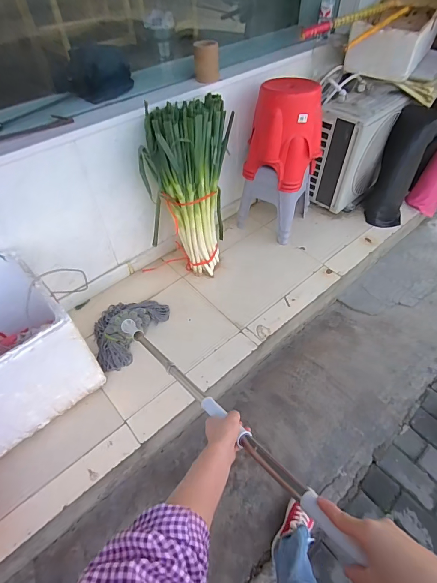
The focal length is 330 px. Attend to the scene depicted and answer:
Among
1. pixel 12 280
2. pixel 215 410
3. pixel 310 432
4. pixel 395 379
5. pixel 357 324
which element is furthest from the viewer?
pixel 357 324

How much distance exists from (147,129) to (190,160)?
7.52 inches

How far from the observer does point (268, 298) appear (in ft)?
5.261

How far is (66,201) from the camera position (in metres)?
1.292

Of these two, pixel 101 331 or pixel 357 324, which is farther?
pixel 357 324

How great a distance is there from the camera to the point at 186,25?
195.6cm

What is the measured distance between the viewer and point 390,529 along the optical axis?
355 mm

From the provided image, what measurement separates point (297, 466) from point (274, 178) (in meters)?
1.280

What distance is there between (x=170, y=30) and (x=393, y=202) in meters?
1.480

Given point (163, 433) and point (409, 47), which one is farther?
point (409, 47)

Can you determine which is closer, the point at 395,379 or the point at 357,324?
the point at 395,379

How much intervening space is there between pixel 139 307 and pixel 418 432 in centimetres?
132.2

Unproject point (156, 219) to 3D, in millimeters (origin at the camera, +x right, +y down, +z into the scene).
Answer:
(-291, -335, 1560)

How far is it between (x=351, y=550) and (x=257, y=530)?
1033 mm

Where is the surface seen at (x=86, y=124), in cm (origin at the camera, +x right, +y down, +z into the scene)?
(-48.4, -61.3, 122.5)

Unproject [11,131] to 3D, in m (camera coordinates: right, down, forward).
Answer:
(-0.708, -0.547, 1.143)

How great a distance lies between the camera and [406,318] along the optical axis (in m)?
1.813

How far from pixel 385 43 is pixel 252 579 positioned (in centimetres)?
234.0

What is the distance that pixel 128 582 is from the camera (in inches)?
12.54

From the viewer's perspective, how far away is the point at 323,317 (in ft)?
5.848

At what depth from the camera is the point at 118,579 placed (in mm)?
322

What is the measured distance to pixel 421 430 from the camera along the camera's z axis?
1433 mm

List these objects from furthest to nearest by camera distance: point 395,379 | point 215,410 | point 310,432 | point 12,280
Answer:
1. point 395,379
2. point 310,432
3. point 12,280
4. point 215,410
